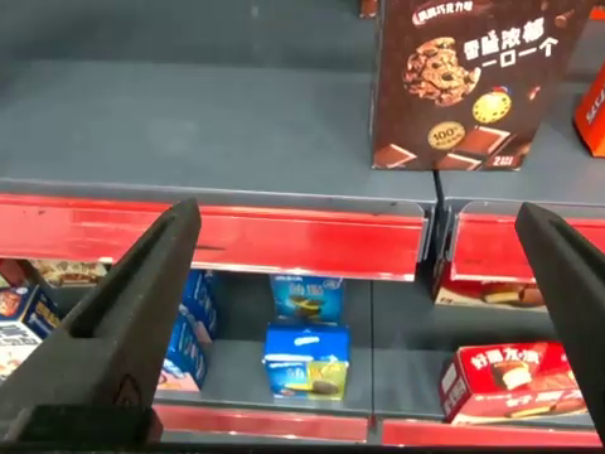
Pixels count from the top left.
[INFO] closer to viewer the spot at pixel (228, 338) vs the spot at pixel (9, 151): spot at pixel (9, 151)
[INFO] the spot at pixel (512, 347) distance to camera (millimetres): 462
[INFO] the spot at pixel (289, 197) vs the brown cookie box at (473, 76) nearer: brown cookie box at (473, 76)
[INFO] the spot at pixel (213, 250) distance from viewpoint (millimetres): 249
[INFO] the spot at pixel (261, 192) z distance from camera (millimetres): 236
